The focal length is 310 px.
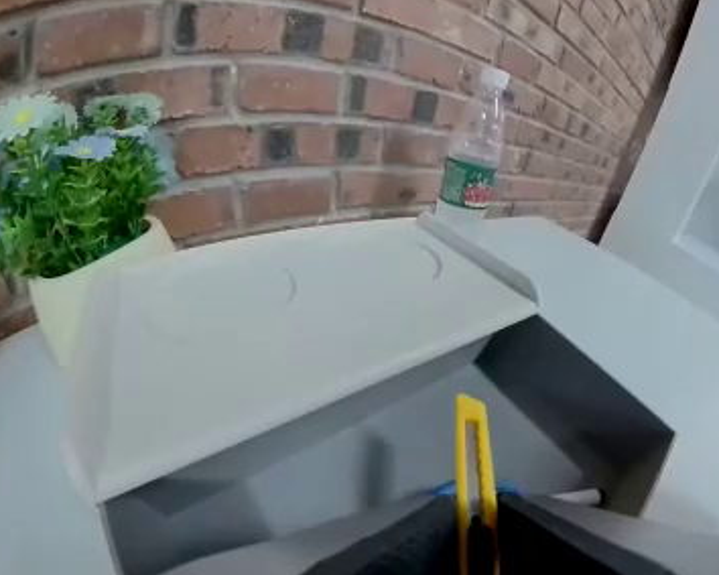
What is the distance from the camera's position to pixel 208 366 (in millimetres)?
124

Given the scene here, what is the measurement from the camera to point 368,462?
0.150 meters

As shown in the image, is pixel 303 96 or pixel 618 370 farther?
pixel 303 96

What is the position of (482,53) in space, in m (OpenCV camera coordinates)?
(0.151, -0.356, 0.387)

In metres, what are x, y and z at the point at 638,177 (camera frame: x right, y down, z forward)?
(0.909, -0.436, 0.753)

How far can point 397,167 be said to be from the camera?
1.417 ft

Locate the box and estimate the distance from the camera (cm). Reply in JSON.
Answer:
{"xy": [598, 403], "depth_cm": 13.9}

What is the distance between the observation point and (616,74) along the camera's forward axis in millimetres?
546

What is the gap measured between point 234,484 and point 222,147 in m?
0.301

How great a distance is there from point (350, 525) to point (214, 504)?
9.5 centimetres

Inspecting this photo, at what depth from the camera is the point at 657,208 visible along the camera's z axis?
0.715 m

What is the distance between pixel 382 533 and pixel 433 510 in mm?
23

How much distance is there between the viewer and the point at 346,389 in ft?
0.396

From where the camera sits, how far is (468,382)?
19.5 centimetres

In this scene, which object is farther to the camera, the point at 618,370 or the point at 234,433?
the point at 618,370

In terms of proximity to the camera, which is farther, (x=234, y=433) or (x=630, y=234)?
(x=630, y=234)

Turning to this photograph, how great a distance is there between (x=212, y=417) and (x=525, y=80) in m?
0.629

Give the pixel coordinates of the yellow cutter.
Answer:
[470,452]

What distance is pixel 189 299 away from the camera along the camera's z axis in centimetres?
15.9
